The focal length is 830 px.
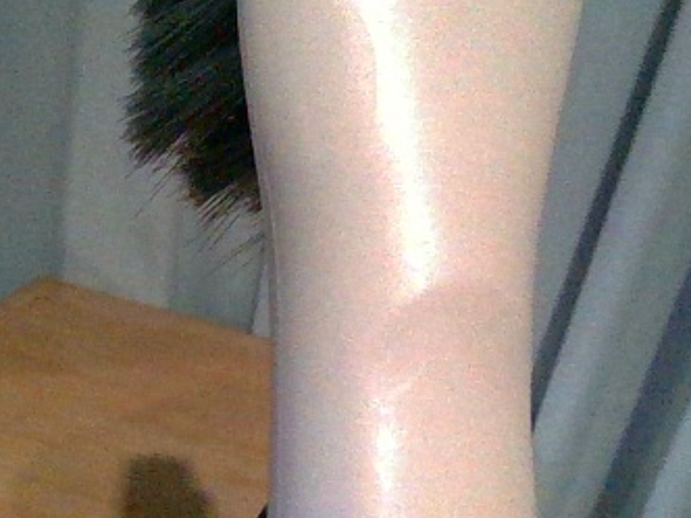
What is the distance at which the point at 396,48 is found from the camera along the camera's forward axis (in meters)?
0.07

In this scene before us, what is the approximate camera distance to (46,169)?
0.77 meters

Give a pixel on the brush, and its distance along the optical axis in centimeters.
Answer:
(398,246), 7.2 centimeters

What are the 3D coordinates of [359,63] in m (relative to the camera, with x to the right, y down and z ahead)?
(0.001, -0.017, 0.075)

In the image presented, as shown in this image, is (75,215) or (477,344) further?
(75,215)

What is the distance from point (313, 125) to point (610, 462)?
0.74 m

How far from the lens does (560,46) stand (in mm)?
84

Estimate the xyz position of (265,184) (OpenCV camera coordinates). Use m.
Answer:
(-0.008, -0.007, 0.082)

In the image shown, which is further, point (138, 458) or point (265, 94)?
point (138, 458)

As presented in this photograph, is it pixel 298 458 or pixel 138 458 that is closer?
pixel 298 458

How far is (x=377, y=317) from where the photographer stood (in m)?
0.07

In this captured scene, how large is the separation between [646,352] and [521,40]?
2.240 ft

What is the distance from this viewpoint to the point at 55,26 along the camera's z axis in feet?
2.37

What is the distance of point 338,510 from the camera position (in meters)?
0.07

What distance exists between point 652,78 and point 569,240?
0.451ft

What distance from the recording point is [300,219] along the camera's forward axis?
76mm

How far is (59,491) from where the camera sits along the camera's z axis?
52.9 cm
